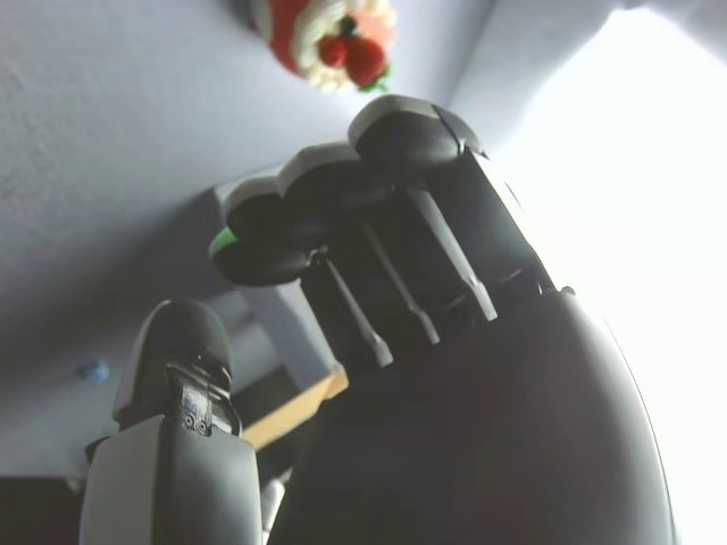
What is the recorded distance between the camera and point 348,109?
313mm
